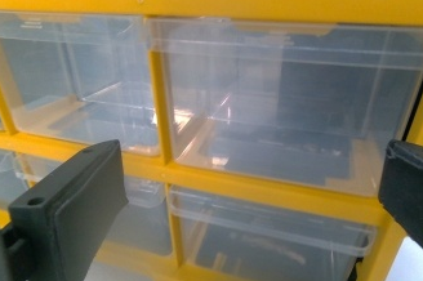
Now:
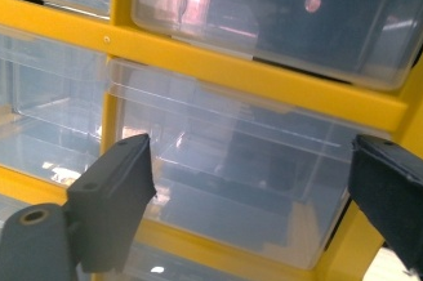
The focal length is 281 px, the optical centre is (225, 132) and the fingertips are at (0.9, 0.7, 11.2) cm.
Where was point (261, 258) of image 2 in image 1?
[325, 191]
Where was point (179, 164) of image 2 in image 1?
[232, 121]
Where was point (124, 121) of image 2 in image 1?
[171, 78]
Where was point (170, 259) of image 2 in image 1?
[238, 204]
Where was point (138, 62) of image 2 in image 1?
[173, 16]
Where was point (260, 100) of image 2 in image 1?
[296, 24]
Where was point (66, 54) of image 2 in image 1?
[108, 25]
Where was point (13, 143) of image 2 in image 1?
[84, 125]
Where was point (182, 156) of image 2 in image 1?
[233, 114]
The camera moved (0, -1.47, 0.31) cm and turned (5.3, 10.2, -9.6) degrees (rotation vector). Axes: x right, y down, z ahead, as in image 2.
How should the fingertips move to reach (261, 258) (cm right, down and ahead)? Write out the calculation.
Same point in image 1: (325, 191)
Lens distortion: small
Without the rotation = (325, 191) rotated by (-5.3, -10.2, 9.6) degrees = (260, 227)
Parallax in y = 227 − 258 = -31 px
Pixels from centre = 227 − 132 = 95 px
Depth = (focal length × move down − pixels from centre × move ahead) ÷ parallax = (281 × (-1.47) − 95 × 0.31) ÷ (-31) = (-413.07 − 29.45) ÷ (-31) = -442.52 ÷ (-31) = 14.3 cm
Right of the camera = (x − centre x) × depth ÷ focal length = (261 − 225) × 14.3 ÷ 281 = 1.8 cm
Down from the camera = (y − centre y) × depth ÷ focal length = (258 − 132) × 14.3 ÷ 281 = 6.4 cm
From the fingertips = (right, down, depth) − fingertips = (1.8, 6.4, 14.3) − (0.9, 0.7, 11.2) = (0.9, 5.7, 3.1) cm
Between the fingers? no
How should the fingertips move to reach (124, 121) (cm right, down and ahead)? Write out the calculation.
Same point in image 1: (171, 78)
Lens distortion: small
Without the rotation = (171, 78) rotated by (-5.3, -10.2, 9.6) degrees = (126, 90)
Parallax in y = 90 − 121 = -31 px
Pixels from centre = 90 − 132 = -42 px
Depth = (focal length × move down − pixels from centre × move ahead) ÷ parallax = (281 × (-1.47) − (-42) × 0.31) ÷ (-31) = (-413.07 − (-13.02)) ÷ (-31) = -400.05 ÷ (-31) = 12.9 cm
Right of the camera = (x − centre x) × depth ÷ focal length = (124 − 225) × 12.9 ÷ 281 = -4.6 cm
Down from the camera = (y − centre y) × depth ÷ focal length = (121 − 132) × 12.9 ÷ 281 = -0.5 cm
From the fingertips = (right, down, depth) − fingertips = (-4.6, -0.5, 12.9) − (0.9, 0.7, 11.2) = (-5.5, -1.2, 1.7) cm
Between the fingers? no
